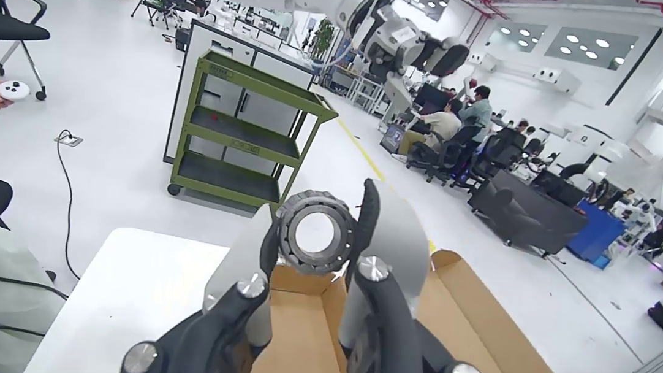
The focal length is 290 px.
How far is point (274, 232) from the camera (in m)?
0.11
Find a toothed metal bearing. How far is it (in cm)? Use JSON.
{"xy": [307, 203], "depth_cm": 12.2}
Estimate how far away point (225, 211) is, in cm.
167.1
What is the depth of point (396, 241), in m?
0.10
